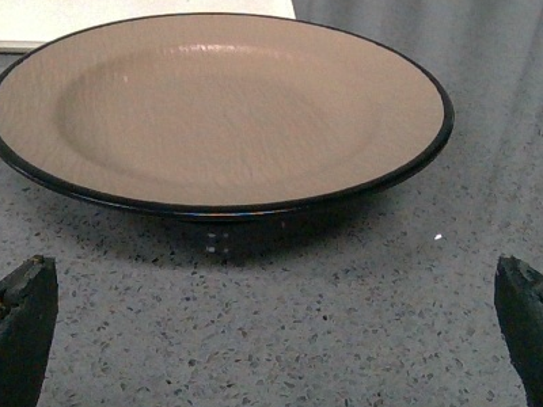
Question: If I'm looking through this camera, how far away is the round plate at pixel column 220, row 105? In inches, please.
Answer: 12.2

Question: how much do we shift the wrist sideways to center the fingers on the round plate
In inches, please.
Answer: 0.3 to the left

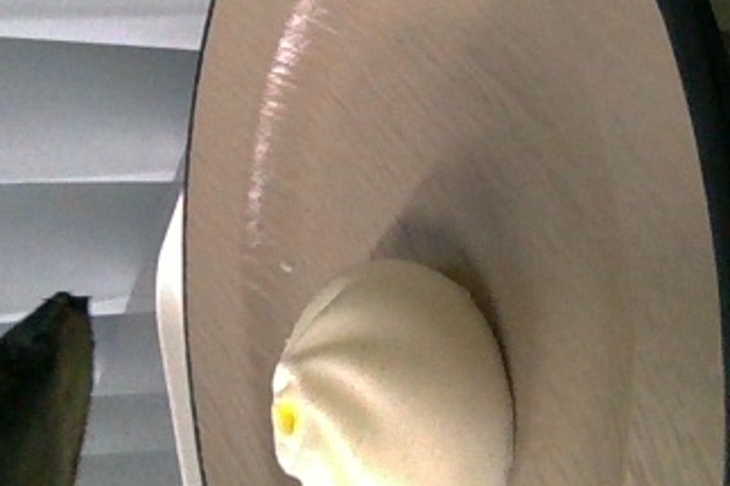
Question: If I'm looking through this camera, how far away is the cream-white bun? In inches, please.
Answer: 6.3

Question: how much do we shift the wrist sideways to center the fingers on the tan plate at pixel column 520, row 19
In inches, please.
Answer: 1.0 to the right

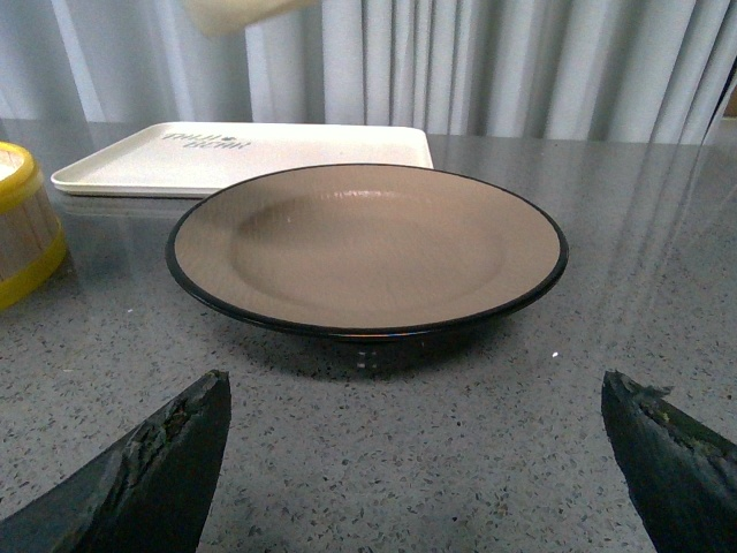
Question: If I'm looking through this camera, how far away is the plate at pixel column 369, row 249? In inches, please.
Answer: 11.9

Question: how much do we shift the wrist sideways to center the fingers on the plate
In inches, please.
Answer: 0.3 to the left

